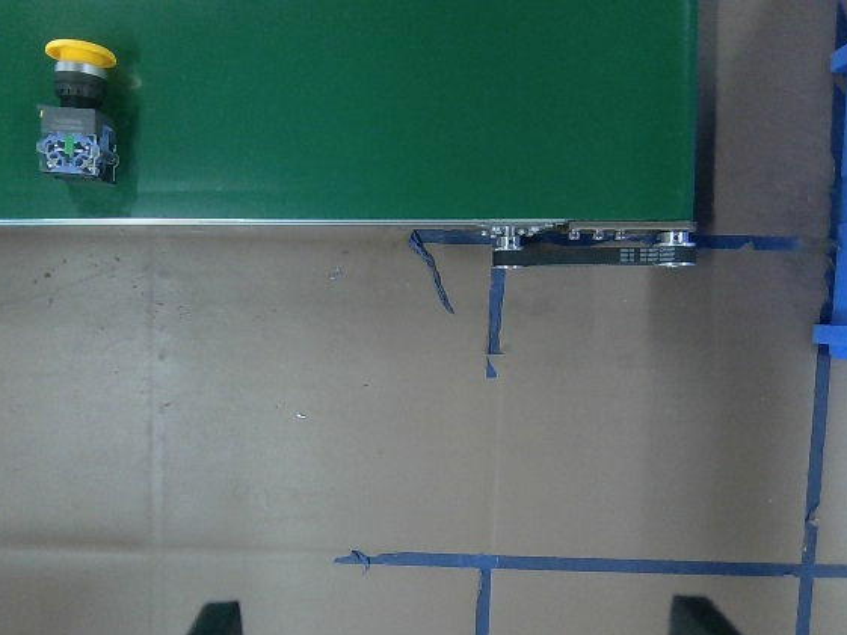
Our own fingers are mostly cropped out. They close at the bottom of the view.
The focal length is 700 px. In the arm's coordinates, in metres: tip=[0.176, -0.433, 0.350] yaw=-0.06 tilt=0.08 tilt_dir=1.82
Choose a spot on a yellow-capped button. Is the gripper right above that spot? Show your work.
Yellow-capped button: at (80, 52)
Where the gripper would land: (431, 434)
Offset right in the image: about -0.207 m
Offset up in the image: about 0.247 m
Image right, in the arm's axes = (cos(yaw), sin(yaw)) = (cos(-0.06), sin(-0.06)) = (0.998, -0.060)
Image up, in the arm's axes = (-sin(yaw), cos(yaw)) = (0.060, 0.998)
Move = offset right * image right + offset up * image up = -0.207 * (0.998, -0.060) + 0.247 * (0.060, 0.998) = (-0.192, 0.259) m
New position = tip + move = (0.176, -0.433) + (-0.192, 0.259) = (-0.016, -0.174) m
Distance to move = sqrt((-0.192)^2 + 0.259^2) = 0.322 m
Lined up (within 0.02 m)? 0.322 >= 0.02, so no
